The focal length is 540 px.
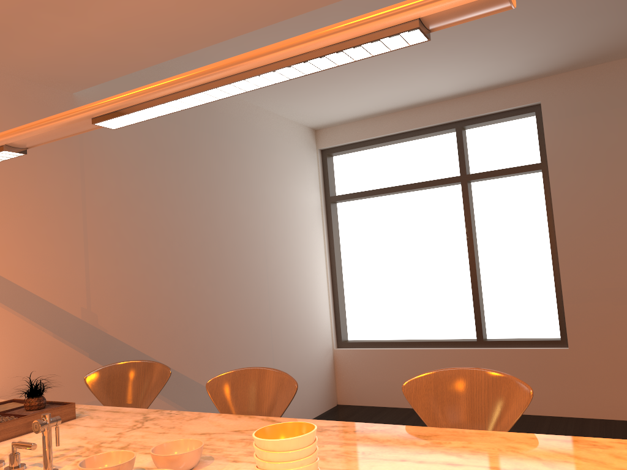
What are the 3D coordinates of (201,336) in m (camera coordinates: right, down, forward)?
(-0.83, 0.76, 4.03)

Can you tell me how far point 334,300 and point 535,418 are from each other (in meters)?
2.28

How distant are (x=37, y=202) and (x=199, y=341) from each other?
5.12 feet

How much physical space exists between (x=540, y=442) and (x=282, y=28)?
293cm

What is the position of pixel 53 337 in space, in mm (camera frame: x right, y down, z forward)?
(-1426, 563, 2979)

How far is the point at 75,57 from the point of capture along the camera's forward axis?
2764mm

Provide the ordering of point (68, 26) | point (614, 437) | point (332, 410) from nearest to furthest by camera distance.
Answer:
point (68, 26), point (614, 437), point (332, 410)

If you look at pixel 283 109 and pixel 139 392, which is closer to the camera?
pixel 139 392

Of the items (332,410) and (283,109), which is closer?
(283,109)

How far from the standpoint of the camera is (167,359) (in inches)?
146

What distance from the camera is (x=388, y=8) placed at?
1002 mm

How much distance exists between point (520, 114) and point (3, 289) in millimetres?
4401

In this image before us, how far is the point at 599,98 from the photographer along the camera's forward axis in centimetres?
463

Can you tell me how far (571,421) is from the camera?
456cm

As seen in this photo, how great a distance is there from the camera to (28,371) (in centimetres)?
283

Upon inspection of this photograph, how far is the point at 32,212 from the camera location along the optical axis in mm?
2947

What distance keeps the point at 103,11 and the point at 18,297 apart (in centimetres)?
152

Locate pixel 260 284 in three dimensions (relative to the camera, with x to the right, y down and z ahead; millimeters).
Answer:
(-465, 438, 4769)

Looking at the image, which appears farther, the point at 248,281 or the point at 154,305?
the point at 248,281

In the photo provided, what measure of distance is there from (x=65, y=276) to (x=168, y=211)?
37.4 inches

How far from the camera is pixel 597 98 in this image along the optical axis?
15.2 feet

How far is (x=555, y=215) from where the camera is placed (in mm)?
4792

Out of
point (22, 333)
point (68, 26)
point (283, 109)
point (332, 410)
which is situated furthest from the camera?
point (332, 410)
